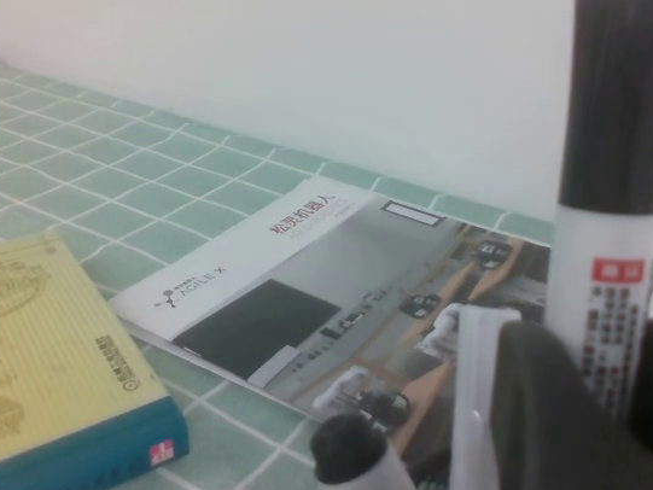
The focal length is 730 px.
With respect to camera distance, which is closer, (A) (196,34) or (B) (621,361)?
(B) (621,361)

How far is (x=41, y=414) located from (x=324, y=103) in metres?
0.334

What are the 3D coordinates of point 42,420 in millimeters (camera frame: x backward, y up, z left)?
(-291, -71, 114)

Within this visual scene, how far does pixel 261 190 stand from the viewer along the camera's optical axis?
0.524 m

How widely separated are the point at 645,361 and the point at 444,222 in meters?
0.384

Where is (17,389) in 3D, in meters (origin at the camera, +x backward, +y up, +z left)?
(-0.306, -0.061, 0.130)

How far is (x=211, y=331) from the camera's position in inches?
14.90

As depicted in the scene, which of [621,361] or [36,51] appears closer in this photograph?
[621,361]

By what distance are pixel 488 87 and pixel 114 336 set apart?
0.934 feet

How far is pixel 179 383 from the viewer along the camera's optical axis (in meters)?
0.346

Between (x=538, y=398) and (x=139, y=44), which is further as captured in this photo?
(x=139, y=44)

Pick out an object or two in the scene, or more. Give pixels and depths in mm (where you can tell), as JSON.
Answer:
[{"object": "white marker", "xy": [357, 471], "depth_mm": 135}, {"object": "pen", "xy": [618, 209]}]

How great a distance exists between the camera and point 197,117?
63.6 centimetres

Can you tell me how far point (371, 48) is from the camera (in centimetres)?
50.8

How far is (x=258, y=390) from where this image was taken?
343 millimetres

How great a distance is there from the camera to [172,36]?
0.608 metres

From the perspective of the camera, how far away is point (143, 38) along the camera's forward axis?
628mm

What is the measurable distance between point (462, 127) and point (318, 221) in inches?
4.65
